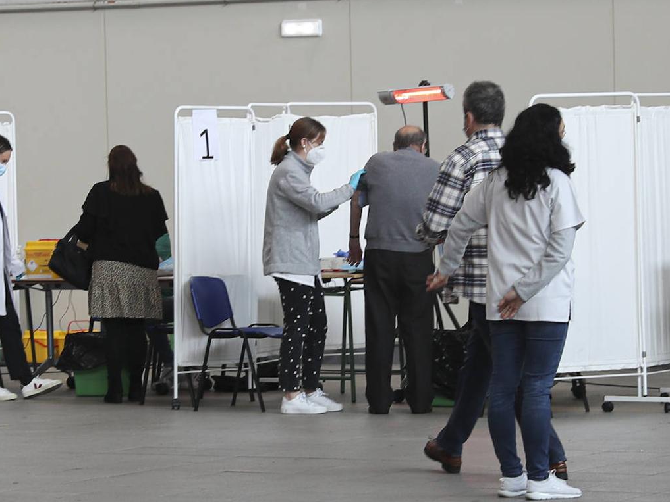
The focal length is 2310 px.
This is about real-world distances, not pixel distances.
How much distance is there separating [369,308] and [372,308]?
3 cm

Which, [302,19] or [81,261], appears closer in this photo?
[81,261]

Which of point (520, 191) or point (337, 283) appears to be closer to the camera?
point (520, 191)

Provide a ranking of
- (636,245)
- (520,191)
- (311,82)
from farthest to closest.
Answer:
1. (311,82)
2. (636,245)
3. (520,191)

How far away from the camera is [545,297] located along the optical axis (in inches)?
293

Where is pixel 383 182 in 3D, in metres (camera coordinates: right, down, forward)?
(0.26, -0.37, 12.45)

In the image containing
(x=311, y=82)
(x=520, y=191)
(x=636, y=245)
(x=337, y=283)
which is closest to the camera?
(x=520, y=191)

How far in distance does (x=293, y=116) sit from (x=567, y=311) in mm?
6983

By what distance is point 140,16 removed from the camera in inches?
770

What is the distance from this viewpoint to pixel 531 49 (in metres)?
18.4

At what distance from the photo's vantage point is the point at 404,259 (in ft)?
40.4

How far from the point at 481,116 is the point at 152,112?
10.4 m

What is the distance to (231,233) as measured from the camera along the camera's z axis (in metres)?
13.9

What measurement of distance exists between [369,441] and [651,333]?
262 cm

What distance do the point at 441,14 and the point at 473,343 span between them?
416 inches

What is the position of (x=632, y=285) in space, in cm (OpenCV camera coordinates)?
(160, 19, 1240)

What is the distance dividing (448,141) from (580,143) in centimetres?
659

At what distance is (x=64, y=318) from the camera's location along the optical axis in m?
19.7

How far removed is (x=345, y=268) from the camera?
45.7ft

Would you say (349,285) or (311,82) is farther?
(311,82)

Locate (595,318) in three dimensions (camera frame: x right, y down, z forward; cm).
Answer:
(139, 36, 1229)

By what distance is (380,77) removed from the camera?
61.6ft

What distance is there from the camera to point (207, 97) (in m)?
19.3
